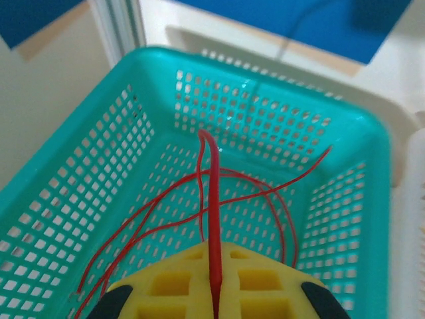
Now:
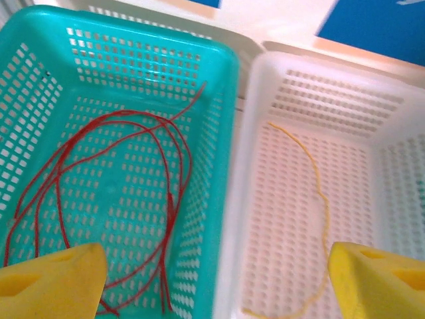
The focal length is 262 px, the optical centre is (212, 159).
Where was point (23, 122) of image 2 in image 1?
[108, 170]
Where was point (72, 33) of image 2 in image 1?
[181, 77]
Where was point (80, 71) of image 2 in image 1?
[177, 117]
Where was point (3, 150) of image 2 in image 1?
[81, 202]
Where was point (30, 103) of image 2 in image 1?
[120, 148]
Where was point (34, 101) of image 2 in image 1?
[125, 146]
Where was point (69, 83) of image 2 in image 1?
[162, 128]
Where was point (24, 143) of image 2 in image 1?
[103, 194]
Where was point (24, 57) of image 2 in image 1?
[127, 99]
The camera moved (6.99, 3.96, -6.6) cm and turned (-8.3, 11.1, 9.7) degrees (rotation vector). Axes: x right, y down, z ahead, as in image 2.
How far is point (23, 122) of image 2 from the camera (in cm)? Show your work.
Match in image 1: (108, 170)
Lens distortion: small
With the camera's turn undone = (108, 170) rotated by (8.3, -11.1, -9.7) degrees = (44, 155)
Shift in y = 155 − 122 = 33 px
Pixels from centre = 155 − 159 = -4 px
Depth = (focal length × move down − pixels from centre × move ahead) ÷ shift = (262 × 3.96 − (-4) × (-6.6)) ÷ 33 = (1037.52 − 26.4) ÷ 33 = 1011.12 ÷ 33 = 30.6 cm
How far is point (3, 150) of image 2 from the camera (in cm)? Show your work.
Match in image 1: (81, 202)
Lens distortion: small
With the camera's turn undone = (81, 202) rotated by (8.3, -11.1, -9.7) degrees = (21, 195)
Shift in y = 195 − 150 = 45 px
Pixels from centre = 195 − 159 = 36 px
Depth = (focal length × move down − pixels from centre × move ahead) ÷ shift = (262 × 3.96 − 36 × (-6.6)) ÷ 45 = (1037.52 − (-237.6)) ÷ 45 = 1275.12 ÷ 45 = 28.3 cm
